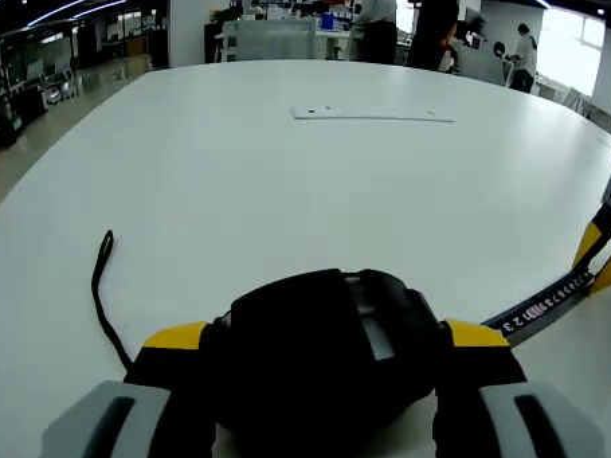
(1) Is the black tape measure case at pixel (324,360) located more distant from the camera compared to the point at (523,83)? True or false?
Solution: false
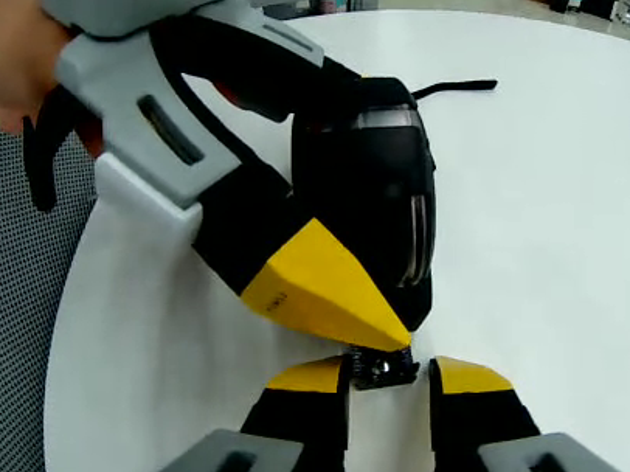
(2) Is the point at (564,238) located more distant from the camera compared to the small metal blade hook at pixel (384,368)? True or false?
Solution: true
